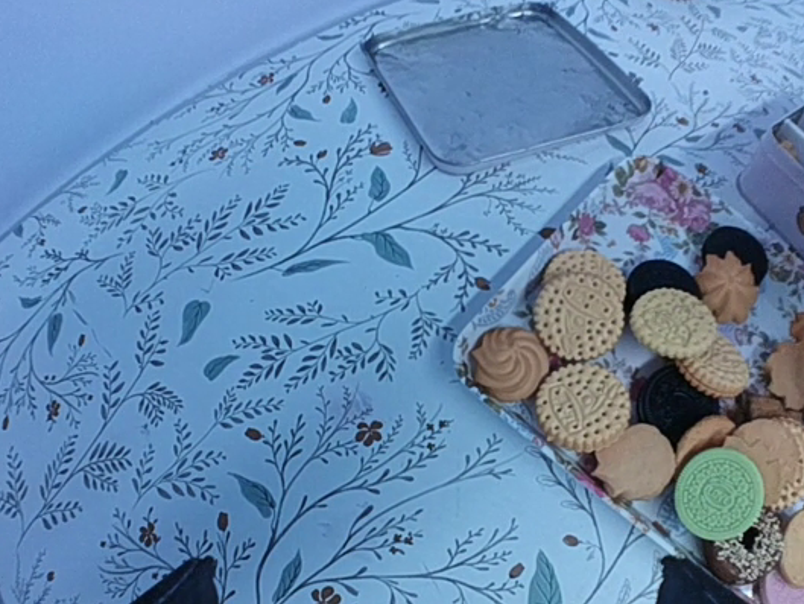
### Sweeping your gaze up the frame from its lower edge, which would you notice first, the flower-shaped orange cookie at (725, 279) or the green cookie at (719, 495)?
The green cookie

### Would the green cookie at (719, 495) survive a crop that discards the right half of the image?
No

